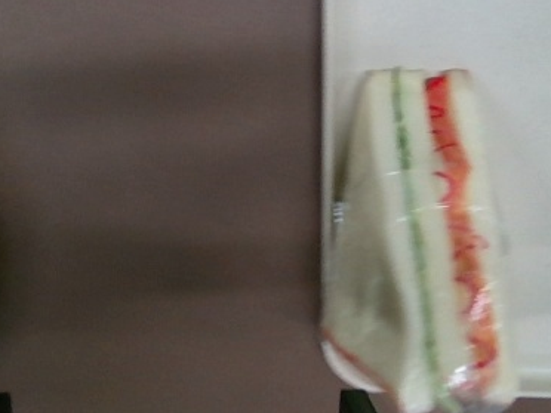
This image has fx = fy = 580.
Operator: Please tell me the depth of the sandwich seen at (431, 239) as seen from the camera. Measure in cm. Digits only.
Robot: 23.7
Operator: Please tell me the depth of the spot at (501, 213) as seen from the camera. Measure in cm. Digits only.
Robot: 30.1
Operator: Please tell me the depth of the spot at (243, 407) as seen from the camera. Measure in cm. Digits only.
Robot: 35.9
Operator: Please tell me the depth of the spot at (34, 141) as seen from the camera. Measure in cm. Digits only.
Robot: 30.3
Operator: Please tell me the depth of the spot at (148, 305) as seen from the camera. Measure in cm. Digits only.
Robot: 33.7
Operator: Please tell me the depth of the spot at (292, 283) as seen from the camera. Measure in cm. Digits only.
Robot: 32.5
